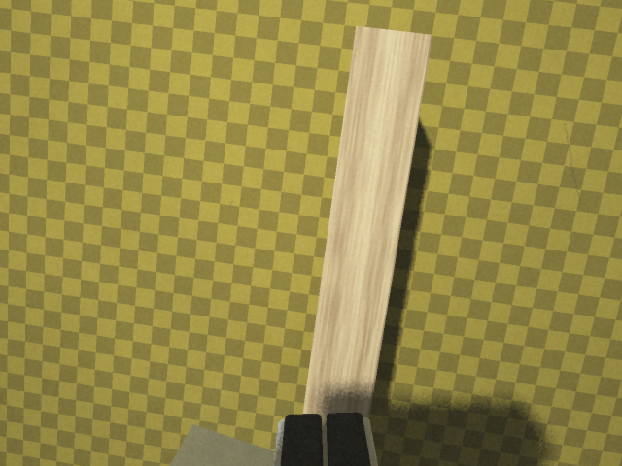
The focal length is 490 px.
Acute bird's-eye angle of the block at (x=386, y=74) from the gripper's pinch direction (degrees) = 81
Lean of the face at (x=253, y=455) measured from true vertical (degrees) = 0
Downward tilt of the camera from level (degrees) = 79
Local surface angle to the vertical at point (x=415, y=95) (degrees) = 89
